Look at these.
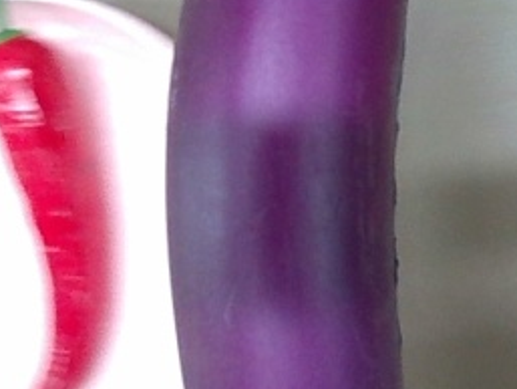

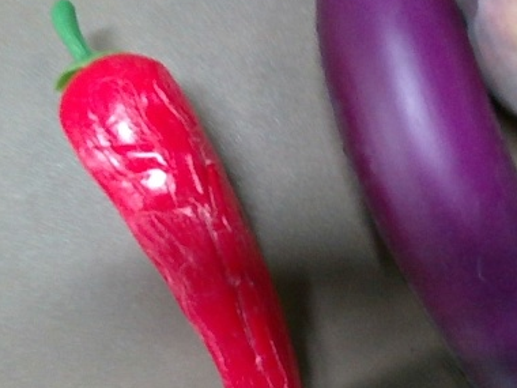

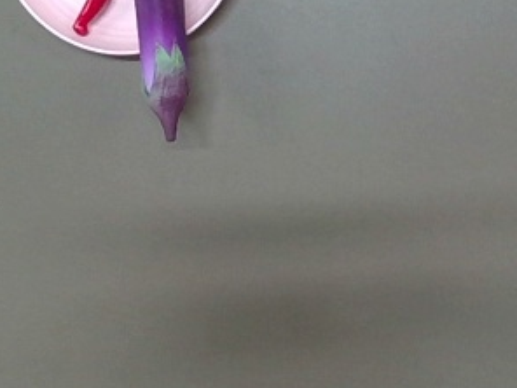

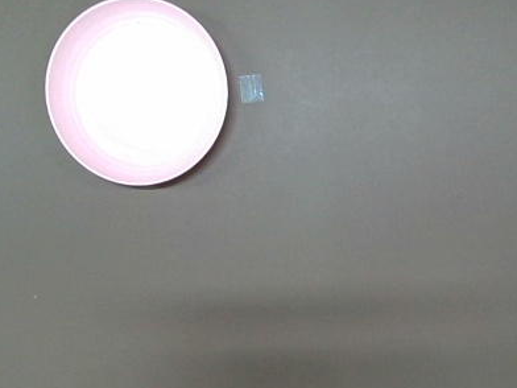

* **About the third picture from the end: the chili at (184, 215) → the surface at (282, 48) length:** 7 cm
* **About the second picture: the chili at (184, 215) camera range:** 11 cm
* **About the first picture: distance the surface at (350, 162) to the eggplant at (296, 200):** 1 cm
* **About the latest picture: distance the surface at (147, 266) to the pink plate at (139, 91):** 20 cm
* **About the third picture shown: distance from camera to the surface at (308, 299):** 60 cm
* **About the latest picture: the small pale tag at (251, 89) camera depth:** 58 cm
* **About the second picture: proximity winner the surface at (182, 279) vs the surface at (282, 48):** The surface at (182, 279)
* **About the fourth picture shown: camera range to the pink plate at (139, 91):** 59 cm
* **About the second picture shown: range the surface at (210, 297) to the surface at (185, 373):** 5 cm
